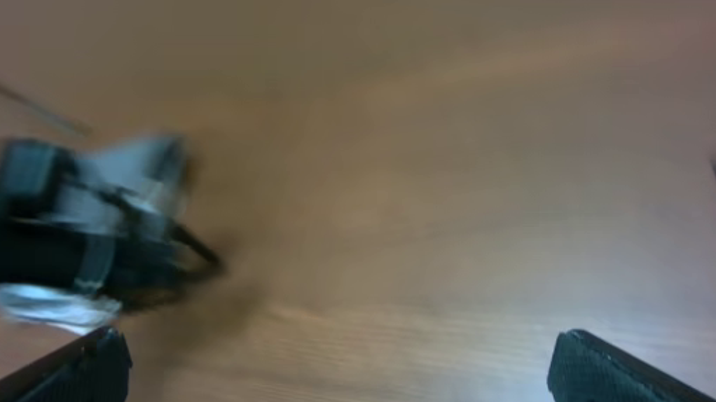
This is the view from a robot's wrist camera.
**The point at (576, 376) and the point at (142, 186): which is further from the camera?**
The point at (142, 186)

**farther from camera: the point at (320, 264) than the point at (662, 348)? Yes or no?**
Yes

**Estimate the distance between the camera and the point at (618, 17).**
21.6 inches

